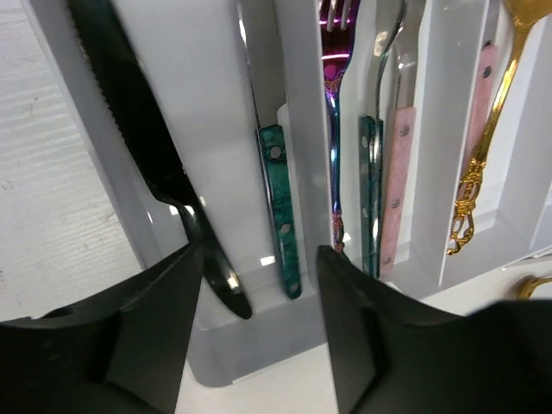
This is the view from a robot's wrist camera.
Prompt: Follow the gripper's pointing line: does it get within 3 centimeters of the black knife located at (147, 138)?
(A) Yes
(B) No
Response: (B) No

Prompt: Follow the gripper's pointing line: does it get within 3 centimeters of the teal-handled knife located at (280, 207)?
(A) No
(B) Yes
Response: (B) Yes

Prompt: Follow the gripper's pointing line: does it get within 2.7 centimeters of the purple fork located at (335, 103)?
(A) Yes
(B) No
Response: (B) No

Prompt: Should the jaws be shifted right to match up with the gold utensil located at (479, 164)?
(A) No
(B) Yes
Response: (B) Yes

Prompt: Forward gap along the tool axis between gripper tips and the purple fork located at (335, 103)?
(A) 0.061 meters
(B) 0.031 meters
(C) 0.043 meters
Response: (A) 0.061 meters

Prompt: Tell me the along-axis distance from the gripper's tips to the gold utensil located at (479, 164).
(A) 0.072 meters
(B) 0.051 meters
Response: (A) 0.072 meters

